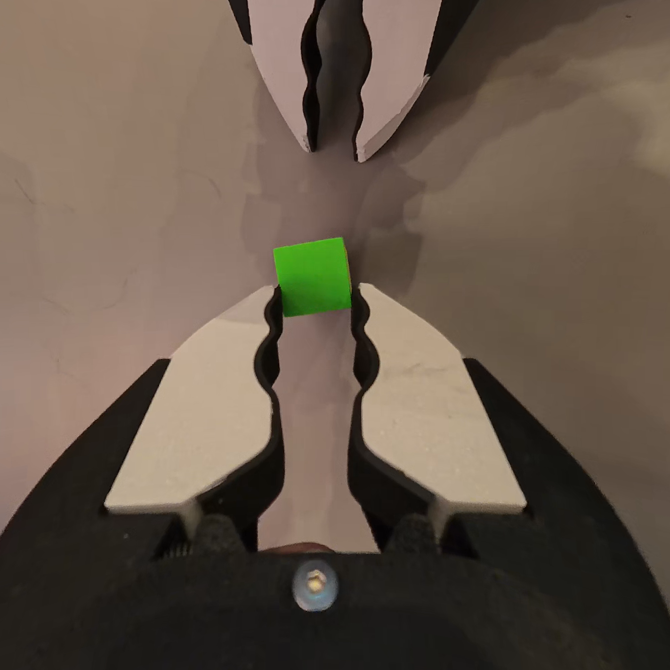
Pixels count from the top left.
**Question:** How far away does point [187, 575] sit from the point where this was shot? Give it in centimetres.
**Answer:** 5.0

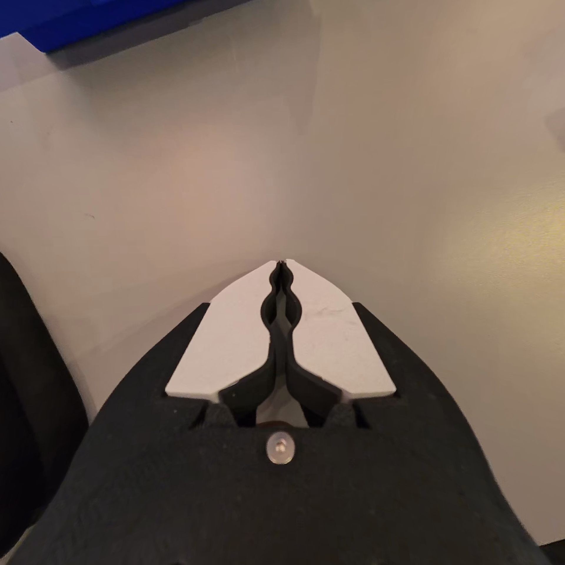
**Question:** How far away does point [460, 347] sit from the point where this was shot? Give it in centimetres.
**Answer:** 13.9

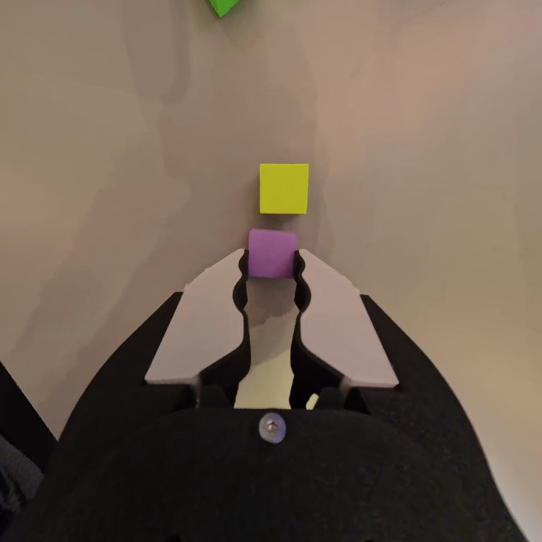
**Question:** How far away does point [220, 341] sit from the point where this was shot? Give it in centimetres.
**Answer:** 7.3

